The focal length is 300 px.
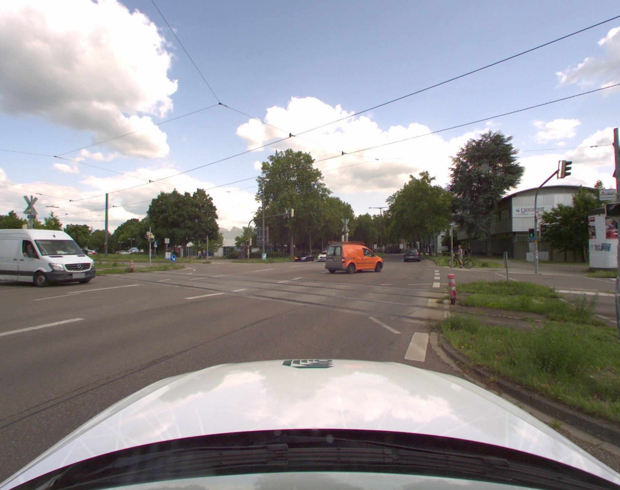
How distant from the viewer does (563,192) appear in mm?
40317

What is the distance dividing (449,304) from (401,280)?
247 inches

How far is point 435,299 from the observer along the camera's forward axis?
900cm

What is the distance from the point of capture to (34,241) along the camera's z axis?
13.0 meters

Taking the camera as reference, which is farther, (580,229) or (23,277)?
(580,229)

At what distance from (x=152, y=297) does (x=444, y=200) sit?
41936 mm

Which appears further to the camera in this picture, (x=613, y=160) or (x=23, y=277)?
(x=23, y=277)

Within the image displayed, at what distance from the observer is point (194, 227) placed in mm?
52388

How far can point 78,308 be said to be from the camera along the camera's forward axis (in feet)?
25.4

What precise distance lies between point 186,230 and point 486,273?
44.7 meters

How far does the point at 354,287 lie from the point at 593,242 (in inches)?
763

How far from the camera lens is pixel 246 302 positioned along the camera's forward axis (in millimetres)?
8810

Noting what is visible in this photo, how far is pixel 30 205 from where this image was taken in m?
20.0

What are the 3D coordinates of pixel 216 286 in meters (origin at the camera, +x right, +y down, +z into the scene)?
(-3.99, 1.73, 12.86)

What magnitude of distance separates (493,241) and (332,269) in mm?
46073

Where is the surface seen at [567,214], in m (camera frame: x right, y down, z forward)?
(24.76, -2.92, 29.86)

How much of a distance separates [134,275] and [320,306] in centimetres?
1544

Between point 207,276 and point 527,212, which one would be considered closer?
point 207,276

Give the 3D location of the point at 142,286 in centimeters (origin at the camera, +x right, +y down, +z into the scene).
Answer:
(-706, 172, 1262)

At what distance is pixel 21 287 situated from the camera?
13025 millimetres

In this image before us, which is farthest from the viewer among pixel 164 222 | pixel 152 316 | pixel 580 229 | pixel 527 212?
pixel 164 222

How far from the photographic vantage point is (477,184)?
49.8 m

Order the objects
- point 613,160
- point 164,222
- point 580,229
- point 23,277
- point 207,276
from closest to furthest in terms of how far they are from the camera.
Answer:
1. point 613,160
2. point 23,277
3. point 207,276
4. point 580,229
5. point 164,222
